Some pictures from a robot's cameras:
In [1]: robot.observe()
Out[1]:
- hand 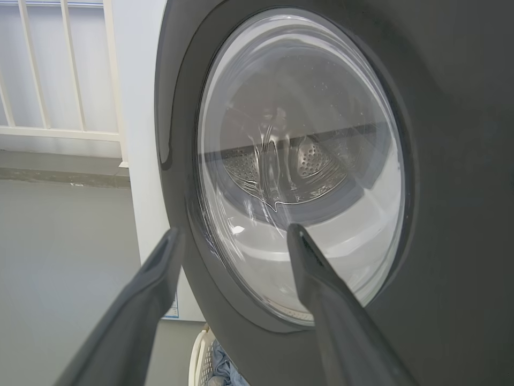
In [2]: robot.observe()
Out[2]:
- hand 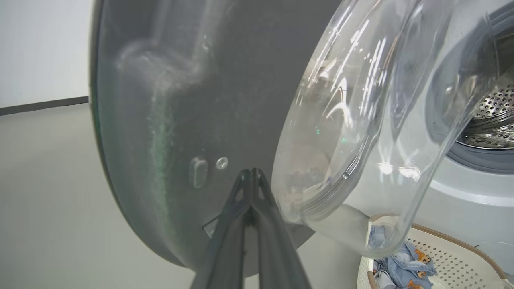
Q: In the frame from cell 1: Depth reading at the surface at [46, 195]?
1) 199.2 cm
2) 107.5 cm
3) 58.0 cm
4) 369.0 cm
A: 2) 107.5 cm
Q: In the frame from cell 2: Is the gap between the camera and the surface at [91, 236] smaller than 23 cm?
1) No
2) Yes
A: 1) No
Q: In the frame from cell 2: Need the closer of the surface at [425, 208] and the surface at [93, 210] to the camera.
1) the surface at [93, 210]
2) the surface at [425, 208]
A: 2) the surface at [425, 208]
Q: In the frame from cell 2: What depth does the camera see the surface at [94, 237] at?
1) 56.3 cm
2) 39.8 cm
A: 1) 56.3 cm
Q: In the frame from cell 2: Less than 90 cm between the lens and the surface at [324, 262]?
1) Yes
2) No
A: 1) Yes
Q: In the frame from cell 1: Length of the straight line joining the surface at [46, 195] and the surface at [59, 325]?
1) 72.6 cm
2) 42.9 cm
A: 1) 72.6 cm
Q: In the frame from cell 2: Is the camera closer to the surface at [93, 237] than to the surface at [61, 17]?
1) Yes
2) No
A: 1) Yes
